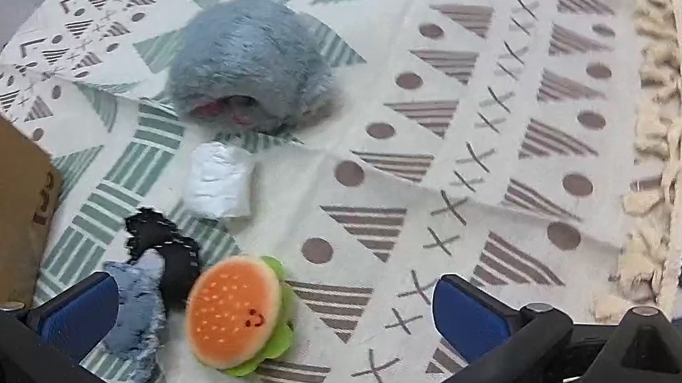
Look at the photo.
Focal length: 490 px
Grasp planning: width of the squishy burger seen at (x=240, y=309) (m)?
roughly 0.053 m
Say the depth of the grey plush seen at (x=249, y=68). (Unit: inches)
roughly 10.4 in
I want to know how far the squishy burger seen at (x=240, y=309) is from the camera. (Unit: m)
roughly 0.225 m
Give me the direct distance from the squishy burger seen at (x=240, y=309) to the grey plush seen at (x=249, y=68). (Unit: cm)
roughly 12.7 cm
